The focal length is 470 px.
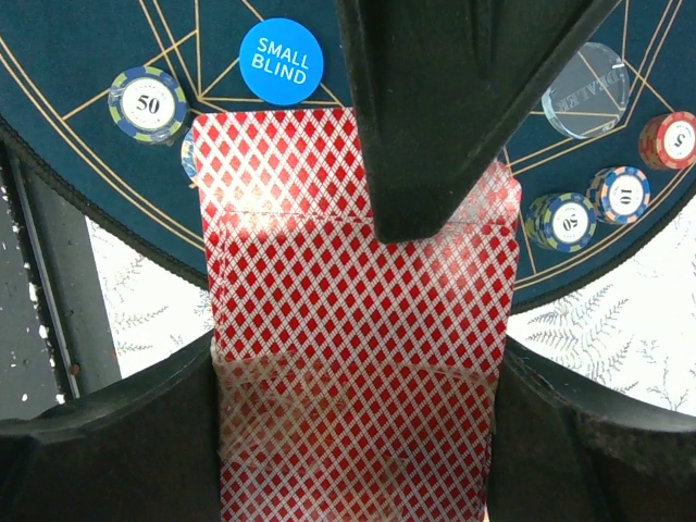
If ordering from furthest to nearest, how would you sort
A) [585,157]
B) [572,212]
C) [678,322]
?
1. [678,322]
2. [585,157]
3. [572,212]

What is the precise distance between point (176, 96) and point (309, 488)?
0.229 meters

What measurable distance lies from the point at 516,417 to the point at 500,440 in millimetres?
13

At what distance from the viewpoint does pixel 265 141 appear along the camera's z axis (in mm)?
94

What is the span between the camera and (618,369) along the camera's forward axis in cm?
37.0

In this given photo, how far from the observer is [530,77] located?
3.15 inches

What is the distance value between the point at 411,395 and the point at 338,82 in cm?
24.1

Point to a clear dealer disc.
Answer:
[585, 92]

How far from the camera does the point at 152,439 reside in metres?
0.076

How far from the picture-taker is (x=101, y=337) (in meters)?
0.299

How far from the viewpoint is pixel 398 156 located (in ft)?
0.278

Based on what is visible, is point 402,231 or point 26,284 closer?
point 402,231

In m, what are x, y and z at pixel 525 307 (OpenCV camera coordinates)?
(0.131, 0.034, 0.342)

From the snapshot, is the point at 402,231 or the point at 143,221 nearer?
the point at 402,231

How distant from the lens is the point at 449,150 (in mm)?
84

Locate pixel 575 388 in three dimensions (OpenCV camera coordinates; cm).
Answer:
(4.2, 2.3, 8.4)

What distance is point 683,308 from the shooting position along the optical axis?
1.225 feet

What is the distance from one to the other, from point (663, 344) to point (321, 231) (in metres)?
0.391
